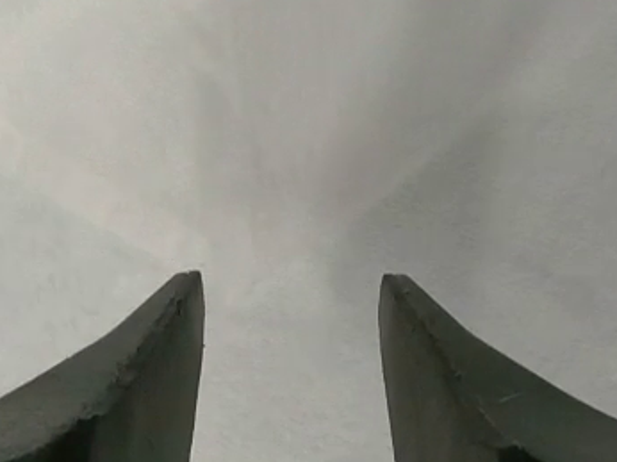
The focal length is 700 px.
Prompt: Who's closer to the camera, the spot at (298, 325) or the spot at (8, 407)? Answer in JSON.
Response: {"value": "spot at (8, 407)"}

Prompt: The spot at (557, 366) — depth, in centimeters? Answer in JSON.
Response: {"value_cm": 21.2}

Prompt: How far off is the spot at (411, 197) from whoever took this picture, in centimeters? Answer in JSON.
Response: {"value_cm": 22.9}

Prompt: Report the depth value at the spot at (50, 238). Report lengths in centimeters. Answer in JSON.
Response: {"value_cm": 26.9}

